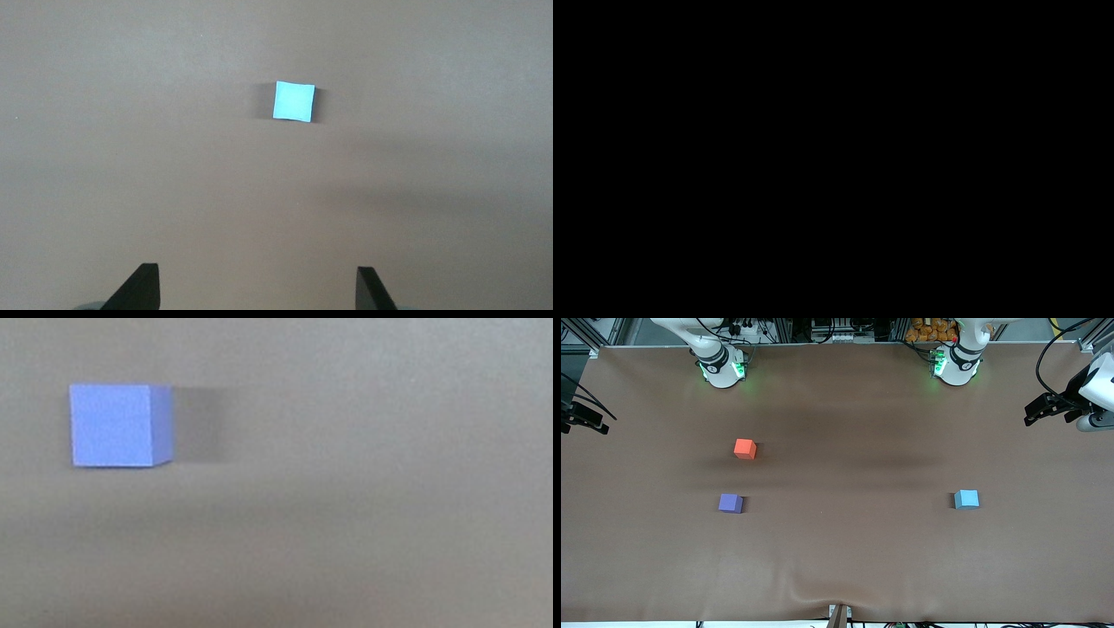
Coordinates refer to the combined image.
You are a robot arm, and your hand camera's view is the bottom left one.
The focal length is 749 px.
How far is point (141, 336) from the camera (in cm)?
59.7
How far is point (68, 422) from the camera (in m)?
0.610
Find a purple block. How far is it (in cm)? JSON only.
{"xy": [120, 425], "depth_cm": 54.7}
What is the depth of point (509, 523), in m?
0.616
